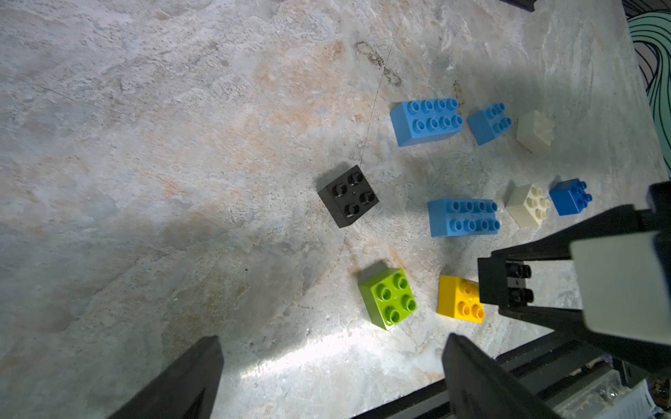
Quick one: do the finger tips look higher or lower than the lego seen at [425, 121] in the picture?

Lower.

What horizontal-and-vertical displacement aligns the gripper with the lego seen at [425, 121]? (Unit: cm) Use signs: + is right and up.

8.4, 6.2

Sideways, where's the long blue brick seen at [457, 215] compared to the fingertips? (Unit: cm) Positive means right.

11.3

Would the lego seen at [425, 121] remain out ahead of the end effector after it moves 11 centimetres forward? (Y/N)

Y.

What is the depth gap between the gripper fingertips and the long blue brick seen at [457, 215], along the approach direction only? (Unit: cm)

12.4

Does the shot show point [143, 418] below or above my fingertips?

Below.

